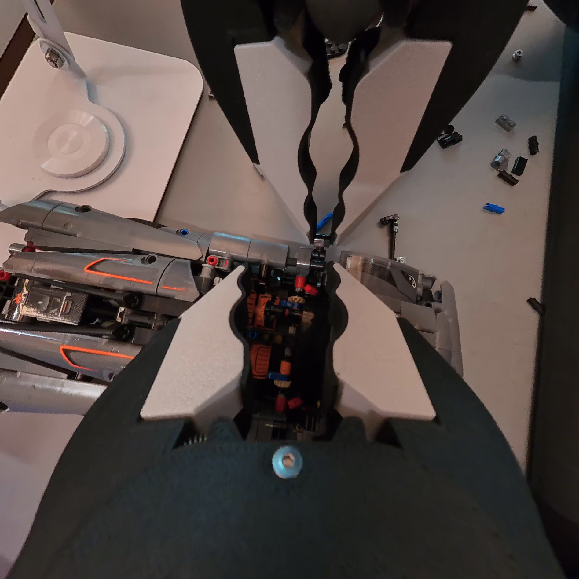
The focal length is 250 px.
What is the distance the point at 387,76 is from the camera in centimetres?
7.7

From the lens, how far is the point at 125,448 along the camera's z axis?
0.179 ft

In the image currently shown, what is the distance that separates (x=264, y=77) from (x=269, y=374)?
5.69 inches

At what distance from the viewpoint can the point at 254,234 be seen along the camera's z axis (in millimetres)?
208

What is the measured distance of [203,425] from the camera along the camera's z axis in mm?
64

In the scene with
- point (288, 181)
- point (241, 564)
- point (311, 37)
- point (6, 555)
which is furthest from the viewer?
point (6, 555)

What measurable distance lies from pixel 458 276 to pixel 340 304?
0.529 feet

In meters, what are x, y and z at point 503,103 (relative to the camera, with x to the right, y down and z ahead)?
(0.203, -0.177, 0.234)

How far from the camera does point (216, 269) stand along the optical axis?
0.153 m

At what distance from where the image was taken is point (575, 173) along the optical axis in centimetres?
20.8

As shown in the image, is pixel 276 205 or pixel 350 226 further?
pixel 276 205

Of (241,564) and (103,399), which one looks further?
(103,399)

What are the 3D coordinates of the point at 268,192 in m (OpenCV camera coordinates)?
(-0.019, -0.085, 0.215)

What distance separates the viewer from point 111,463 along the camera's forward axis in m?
0.052

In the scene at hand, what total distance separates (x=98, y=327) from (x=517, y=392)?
28.6cm

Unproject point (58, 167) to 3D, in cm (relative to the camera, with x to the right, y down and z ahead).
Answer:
(-18.9, -10.0, 20.1)

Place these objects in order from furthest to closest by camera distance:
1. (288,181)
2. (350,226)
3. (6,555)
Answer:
(6,555), (350,226), (288,181)

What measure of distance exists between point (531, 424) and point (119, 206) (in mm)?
369

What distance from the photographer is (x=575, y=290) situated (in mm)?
189

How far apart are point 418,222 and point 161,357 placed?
0.219m

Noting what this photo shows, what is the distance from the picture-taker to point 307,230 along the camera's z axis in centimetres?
14.1

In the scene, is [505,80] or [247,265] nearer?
[247,265]

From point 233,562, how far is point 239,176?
232 millimetres
